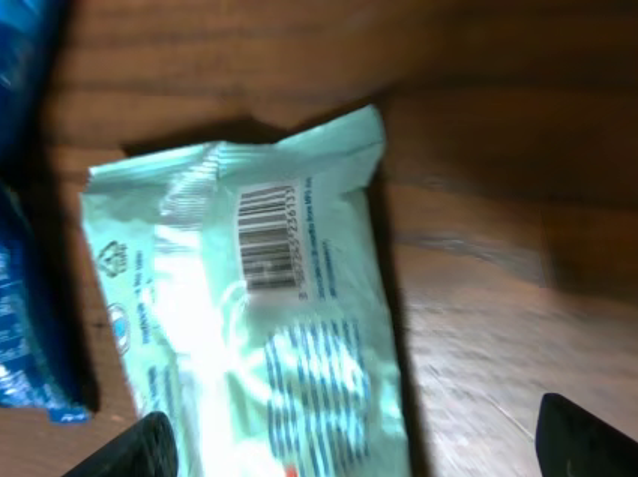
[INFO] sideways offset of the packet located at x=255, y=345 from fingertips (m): left 0.02
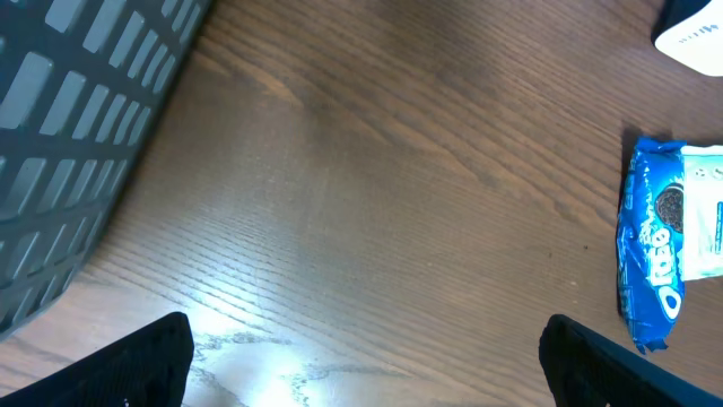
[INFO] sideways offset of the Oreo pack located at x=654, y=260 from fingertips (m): right 0.27
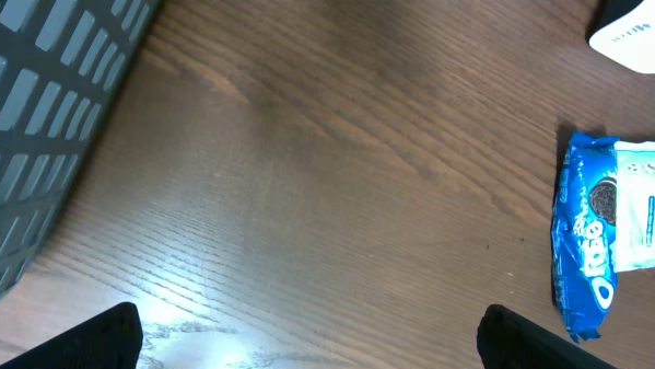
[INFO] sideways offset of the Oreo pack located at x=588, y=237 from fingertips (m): right 0.27
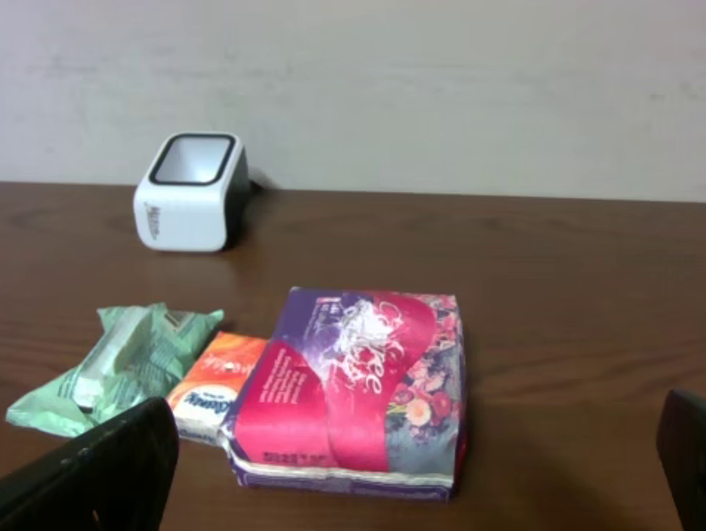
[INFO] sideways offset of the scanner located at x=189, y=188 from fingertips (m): left 0.21
